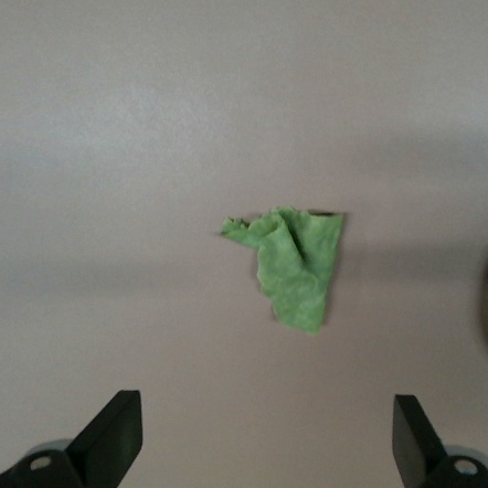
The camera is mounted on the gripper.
fingertip offset to the wrinkly green lettuce leaf:
0.010 meters right, then 0.053 meters up, then 0.209 meters forward
